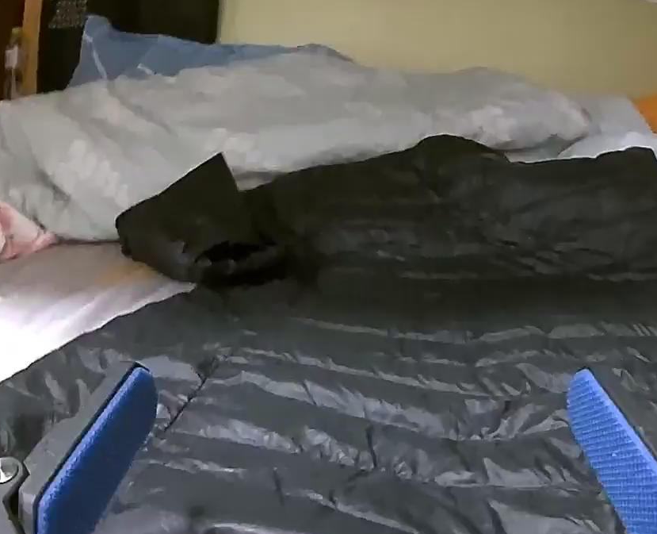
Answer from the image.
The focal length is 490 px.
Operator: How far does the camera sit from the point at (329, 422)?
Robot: approximately 0.217 m
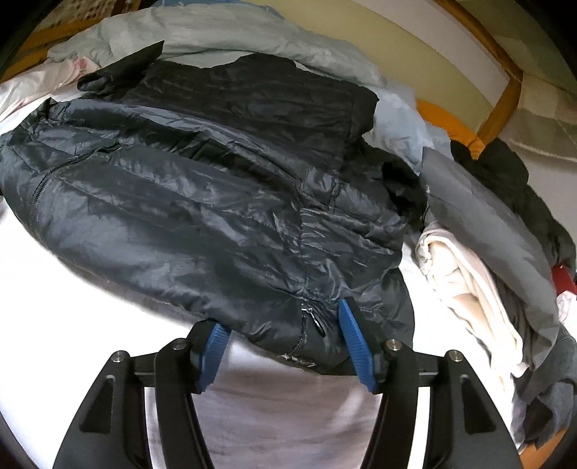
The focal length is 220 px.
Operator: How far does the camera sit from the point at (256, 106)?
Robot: approximately 0.317 m
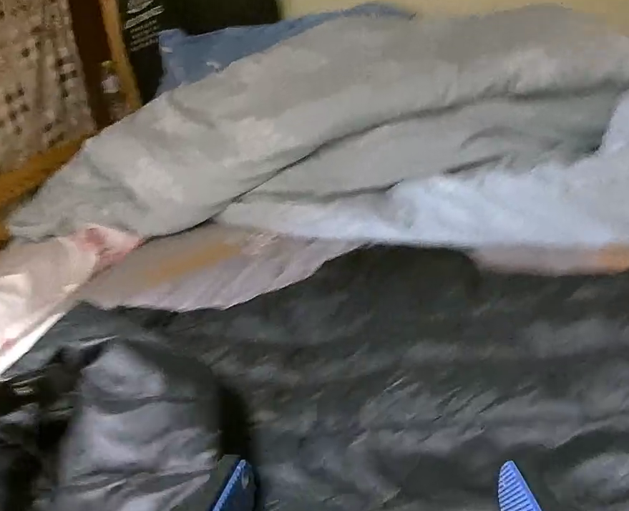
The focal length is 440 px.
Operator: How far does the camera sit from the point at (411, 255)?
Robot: approximately 0.353 m
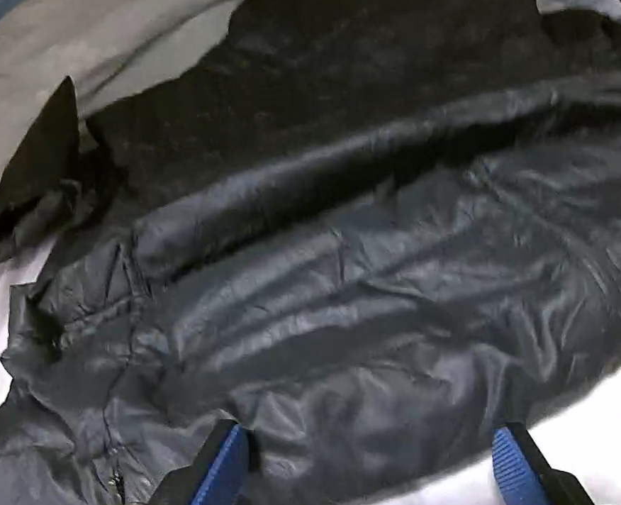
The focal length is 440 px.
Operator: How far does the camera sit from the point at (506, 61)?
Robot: approximately 0.355 m
